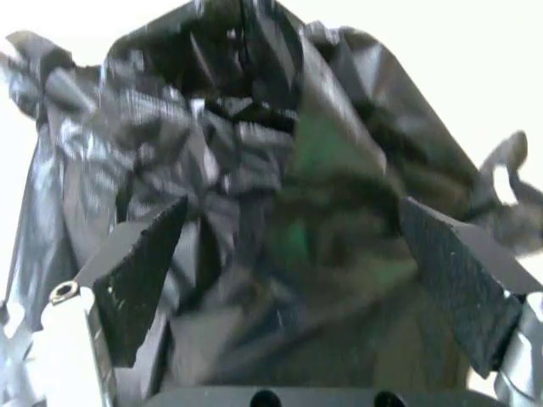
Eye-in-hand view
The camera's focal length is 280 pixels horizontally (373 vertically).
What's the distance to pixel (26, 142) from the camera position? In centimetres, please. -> 29.1 centimetres
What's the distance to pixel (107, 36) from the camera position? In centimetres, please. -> 34.5 centimetres
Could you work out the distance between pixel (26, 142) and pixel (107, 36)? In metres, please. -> 0.135 metres
